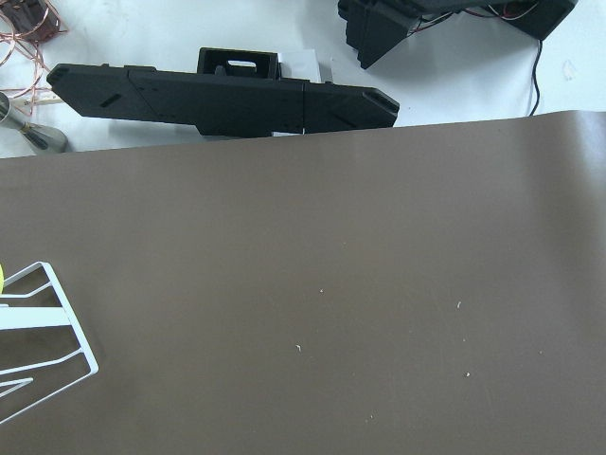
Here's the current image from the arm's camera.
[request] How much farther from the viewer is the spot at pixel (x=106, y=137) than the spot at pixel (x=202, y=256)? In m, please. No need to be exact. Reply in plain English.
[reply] The front-to-back separation from the spot at pixel (x=202, y=256) back to the spot at pixel (x=106, y=137) is 0.13 metres.
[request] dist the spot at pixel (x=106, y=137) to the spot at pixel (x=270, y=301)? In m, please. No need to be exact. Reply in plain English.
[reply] The segment joining the spot at pixel (x=106, y=137) and the spot at pixel (x=270, y=301) has a length of 0.34 metres.
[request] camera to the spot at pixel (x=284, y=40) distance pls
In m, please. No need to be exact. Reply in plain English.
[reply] The distance from the camera to the spot at pixel (x=284, y=40) is 0.63 metres.
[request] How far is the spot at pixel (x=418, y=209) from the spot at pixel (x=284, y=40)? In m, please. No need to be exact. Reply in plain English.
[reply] The distance of the spot at pixel (x=418, y=209) from the spot at pixel (x=284, y=40) is about 0.32 metres.
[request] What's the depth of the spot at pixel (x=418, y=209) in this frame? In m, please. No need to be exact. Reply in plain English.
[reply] The spot at pixel (x=418, y=209) is at a depth of 0.49 metres.
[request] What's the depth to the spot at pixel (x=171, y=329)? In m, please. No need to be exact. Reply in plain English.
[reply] From the lens, the spot at pixel (x=171, y=329) is about 0.46 metres away.
